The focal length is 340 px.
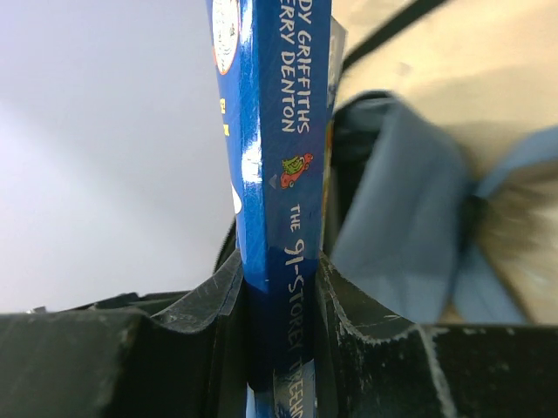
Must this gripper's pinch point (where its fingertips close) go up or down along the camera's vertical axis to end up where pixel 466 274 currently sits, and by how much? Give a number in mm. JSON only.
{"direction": "down", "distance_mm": 42}

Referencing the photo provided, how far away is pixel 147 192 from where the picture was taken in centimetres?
70.5

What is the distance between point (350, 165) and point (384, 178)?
0.129m

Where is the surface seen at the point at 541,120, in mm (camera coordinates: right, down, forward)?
(229, -84, 304)

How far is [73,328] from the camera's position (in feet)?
0.109

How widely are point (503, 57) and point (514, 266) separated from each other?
8.26 inches

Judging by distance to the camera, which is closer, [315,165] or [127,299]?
[315,165]

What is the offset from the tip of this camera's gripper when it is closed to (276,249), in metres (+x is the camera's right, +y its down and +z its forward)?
(-0.001, -0.008, -0.050)

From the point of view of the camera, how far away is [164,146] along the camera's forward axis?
70.2cm

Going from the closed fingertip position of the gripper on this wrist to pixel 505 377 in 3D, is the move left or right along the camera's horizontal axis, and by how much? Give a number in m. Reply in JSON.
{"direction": "right", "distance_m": 0.021}

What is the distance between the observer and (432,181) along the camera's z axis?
33.7cm

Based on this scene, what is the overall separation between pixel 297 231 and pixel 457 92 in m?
0.376

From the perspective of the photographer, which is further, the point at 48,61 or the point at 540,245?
the point at 48,61

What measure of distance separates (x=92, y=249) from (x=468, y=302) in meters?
0.666

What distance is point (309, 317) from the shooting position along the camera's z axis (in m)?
0.076

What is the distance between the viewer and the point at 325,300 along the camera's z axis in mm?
90

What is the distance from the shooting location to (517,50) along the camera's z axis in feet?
1.087

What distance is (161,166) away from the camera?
707mm

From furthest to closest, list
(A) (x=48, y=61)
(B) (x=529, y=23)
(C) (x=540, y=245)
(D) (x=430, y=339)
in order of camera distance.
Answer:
(A) (x=48, y=61) → (B) (x=529, y=23) → (C) (x=540, y=245) → (D) (x=430, y=339)

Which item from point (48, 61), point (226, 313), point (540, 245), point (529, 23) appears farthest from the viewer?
point (48, 61)

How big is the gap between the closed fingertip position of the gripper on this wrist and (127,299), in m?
0.206

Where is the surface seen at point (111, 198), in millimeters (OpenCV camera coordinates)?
(-349, -33, 680)

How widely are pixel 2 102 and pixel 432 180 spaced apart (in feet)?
2.283

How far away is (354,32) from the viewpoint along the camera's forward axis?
602 millimetres

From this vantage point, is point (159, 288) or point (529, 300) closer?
point (529, 300)

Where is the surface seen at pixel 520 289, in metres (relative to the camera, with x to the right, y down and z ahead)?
(0.210, 0.067, 0.303)

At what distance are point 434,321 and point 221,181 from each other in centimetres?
75.0
